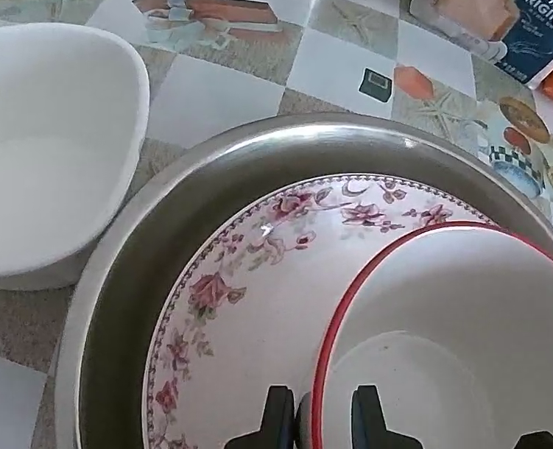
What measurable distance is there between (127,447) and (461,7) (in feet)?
1.13

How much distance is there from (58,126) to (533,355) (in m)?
0.23

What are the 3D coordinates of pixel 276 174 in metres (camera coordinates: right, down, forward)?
(0.000, -0.018, 0.163)

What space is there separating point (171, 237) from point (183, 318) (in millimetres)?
26

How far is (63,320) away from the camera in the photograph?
172 millimetres

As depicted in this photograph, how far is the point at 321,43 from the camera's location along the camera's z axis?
0.28 meters

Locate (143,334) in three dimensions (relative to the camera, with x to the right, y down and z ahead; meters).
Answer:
(-0.039, 0.031, 0.125)

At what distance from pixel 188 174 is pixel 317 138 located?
0.178ft

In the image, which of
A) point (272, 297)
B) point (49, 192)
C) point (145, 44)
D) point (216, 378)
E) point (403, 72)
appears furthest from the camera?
point (403, 72)

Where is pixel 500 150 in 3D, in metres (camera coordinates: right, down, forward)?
(0.154, -0.056, 0.286)

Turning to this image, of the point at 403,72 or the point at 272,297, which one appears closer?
the point at 272,297

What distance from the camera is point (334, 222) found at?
0.570 feet

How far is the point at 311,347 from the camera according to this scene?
16.0 cm

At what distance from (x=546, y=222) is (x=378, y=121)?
9.7cm

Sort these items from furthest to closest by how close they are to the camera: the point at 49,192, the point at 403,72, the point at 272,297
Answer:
1. the point at 403,72
2. the point at 49,192
3. the point at 272,297

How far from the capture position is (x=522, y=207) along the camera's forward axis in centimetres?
19.4

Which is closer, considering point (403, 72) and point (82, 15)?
point (82, 15)

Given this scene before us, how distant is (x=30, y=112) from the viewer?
0.19 m

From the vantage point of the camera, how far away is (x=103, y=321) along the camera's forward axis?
121 millimetres

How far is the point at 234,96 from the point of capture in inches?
9.54

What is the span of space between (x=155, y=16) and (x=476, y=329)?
0.824 feet

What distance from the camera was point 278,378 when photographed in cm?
15.2

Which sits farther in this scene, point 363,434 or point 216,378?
point 216,378
